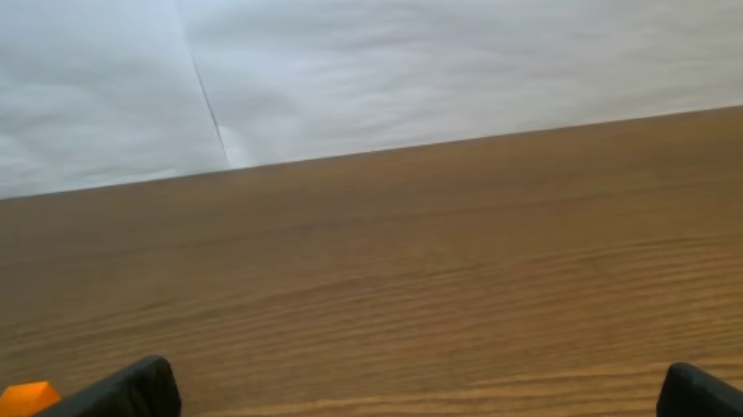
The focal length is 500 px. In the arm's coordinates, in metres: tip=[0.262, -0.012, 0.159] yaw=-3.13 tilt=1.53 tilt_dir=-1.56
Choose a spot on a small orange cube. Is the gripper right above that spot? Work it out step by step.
Small orange cube: pixel (25, 399)
Spot straight below the gripper: below the picture
Error right in the picture ≈ -0.264 m
Error up in the picture ≈ 0.138 m
Picture right, in the arm's axes = (cos(yaw), sin(yaw)) = (cos(-3.13), sin(-3.13)) = (-1.000, -0.012)
Picture up, in the arm's axes = (-sin(yaw), cos(yaw)) = (0.012, -1.000)
Move = error right × picture right + error up × picture up = -0.264 × (-1.000, -0.012) + 0.138 × (0.012, -1.000) = (0.266, -0.135) m
New position = tip + move = (0.262, -0.012) + (0.266, -0.135) = (0.528, -0.147) m
Distance to move = √(0.266² + (-0.135)²) = 0.298 m
Lined up (within 0.02 m)? 0.298 ≥ 0.02, so no
